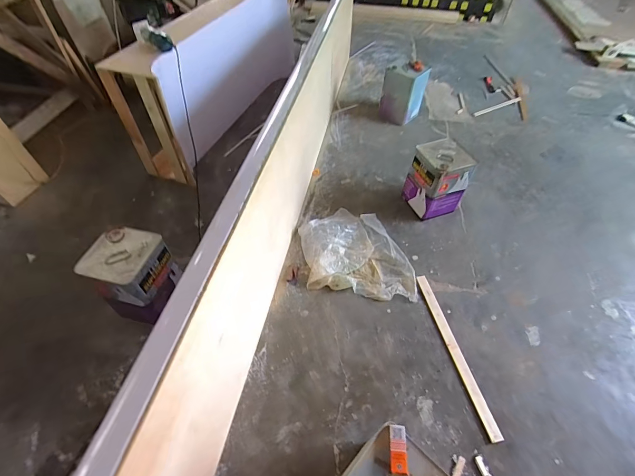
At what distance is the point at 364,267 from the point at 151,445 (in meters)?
1.069

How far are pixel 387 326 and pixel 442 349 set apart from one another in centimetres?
23.0

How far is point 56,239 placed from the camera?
5.060 feet

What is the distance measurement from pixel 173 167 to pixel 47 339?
0.957 m

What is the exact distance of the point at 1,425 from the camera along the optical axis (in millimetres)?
1096

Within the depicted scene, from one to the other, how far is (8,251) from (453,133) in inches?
100.67

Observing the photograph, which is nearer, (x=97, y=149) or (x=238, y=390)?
(x=238, y=390)

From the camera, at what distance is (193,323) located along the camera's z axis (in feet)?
2.448

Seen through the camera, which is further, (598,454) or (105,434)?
(598,454)

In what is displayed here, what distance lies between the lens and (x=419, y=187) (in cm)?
166.2

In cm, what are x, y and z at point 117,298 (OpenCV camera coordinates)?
(-74.7, 22.6, 122.3)

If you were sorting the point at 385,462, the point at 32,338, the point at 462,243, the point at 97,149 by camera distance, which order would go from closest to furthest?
the point at 385,462 → the point at 32,338 → the point at 462,243 → the point at 97,149

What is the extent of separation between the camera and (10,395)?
45.60 inches

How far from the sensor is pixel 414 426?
114.1 centimetres

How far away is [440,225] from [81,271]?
1.582 metres

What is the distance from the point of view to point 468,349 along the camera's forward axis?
131.0 cm

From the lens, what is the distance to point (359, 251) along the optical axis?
1578 millimetres

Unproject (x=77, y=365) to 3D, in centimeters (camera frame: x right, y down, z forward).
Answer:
(-91.7, 48.7, 125.1)

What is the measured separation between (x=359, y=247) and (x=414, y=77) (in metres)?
1.169

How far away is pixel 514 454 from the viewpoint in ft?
3.523

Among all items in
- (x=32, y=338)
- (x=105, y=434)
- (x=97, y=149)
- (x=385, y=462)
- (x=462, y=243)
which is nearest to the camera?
(x=105, y=434)

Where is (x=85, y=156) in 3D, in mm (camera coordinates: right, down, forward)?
(-1375, -486, 1936)

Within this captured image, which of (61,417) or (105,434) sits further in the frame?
(61,417)
